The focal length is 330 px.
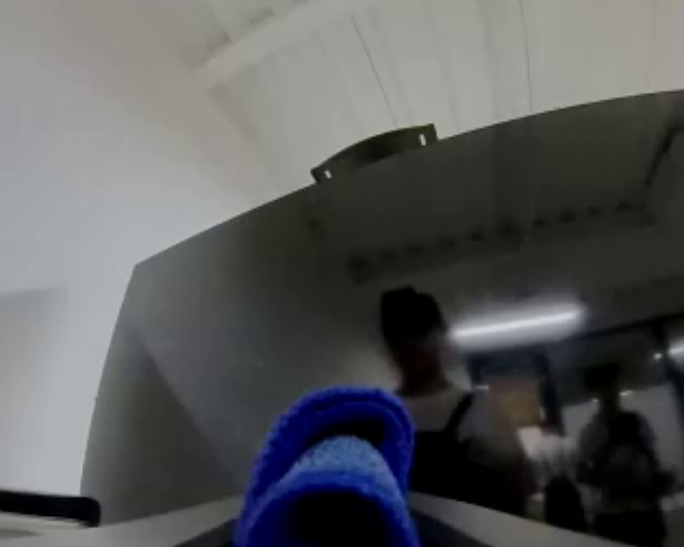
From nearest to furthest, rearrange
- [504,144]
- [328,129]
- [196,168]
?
[504,144], [196,168], [328,129]

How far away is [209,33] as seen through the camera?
127.2 centimetres

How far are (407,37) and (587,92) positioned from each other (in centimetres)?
97.7

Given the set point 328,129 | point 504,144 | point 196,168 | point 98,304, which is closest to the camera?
point 504,144

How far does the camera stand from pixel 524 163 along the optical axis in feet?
1.188

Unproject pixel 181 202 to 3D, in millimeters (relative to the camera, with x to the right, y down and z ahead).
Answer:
(-568, -261, 1099)

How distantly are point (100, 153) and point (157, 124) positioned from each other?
31.7cm

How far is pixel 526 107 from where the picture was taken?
1527mm

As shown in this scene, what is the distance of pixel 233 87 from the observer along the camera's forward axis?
4.927ft

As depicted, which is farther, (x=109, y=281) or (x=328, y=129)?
(x=328, y=129)

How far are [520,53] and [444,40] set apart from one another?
1.216ft

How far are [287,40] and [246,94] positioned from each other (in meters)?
0.349

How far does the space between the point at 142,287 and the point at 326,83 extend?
1.384 metres

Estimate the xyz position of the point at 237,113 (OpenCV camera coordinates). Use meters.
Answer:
(-0.536, -0.844, 1.616)

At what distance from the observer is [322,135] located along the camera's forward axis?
173.8 centimetres

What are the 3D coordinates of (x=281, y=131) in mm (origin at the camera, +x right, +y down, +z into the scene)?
(-322, -771, 1709)

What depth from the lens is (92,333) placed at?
26.23 inches

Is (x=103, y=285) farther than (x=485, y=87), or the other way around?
(x=485, y=87)

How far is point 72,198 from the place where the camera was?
71.0 centimetres

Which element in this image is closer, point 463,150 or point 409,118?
point 463,150

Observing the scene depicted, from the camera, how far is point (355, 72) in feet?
4.810

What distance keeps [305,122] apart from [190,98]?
1.965ft

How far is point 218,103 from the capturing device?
4.940 ft
